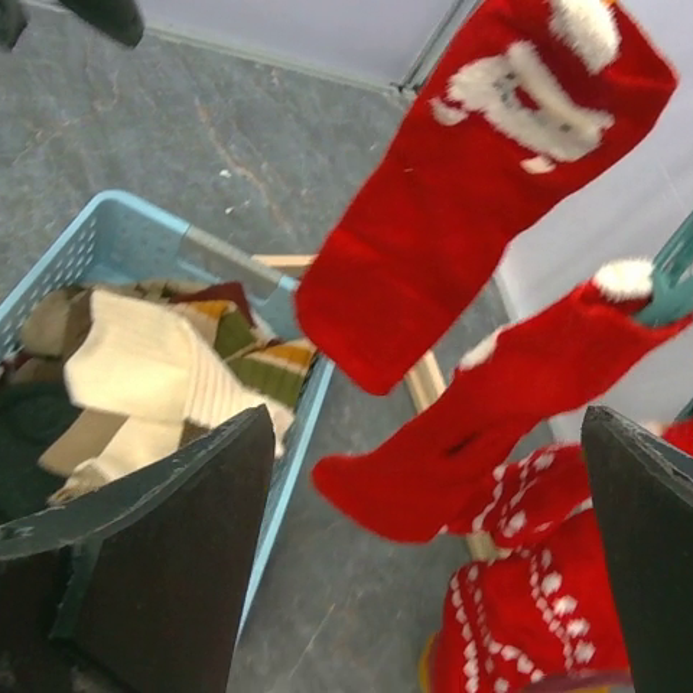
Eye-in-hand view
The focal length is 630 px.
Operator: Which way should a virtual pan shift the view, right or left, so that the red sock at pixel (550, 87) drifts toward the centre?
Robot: Right
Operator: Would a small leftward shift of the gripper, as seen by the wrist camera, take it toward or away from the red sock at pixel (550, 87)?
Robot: Away from
